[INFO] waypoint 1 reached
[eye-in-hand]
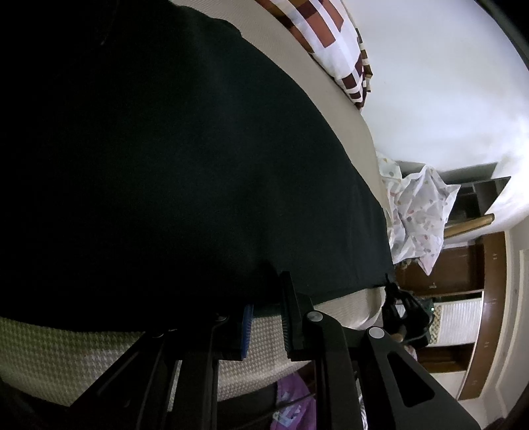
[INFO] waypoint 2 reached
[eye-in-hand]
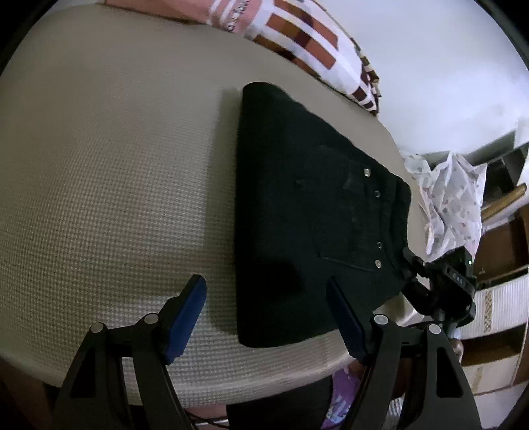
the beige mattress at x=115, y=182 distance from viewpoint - 113 millimetres
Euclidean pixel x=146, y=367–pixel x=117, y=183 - 122 millimetres
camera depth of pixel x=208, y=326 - 123 millimetres
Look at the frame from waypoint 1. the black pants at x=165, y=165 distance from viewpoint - 92 millimetres
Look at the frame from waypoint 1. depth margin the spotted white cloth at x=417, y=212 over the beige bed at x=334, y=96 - 485 millimetres
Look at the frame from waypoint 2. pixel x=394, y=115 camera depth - 612 millimetres
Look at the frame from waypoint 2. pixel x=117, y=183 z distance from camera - 114 millimetres
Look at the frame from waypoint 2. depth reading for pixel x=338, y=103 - 364 millimetres
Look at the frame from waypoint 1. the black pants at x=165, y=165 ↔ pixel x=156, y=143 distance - 14 millimetres
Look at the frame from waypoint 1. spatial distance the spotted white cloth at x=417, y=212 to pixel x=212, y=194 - 1090 millimetres
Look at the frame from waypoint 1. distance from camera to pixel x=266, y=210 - 141 millimetres
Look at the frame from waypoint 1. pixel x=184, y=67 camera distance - 90 millimetres
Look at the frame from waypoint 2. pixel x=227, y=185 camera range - 164 millimetres
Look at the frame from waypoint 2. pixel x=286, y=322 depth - 118 millimetres
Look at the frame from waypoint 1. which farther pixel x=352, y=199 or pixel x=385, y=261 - pixel x=385, y=261
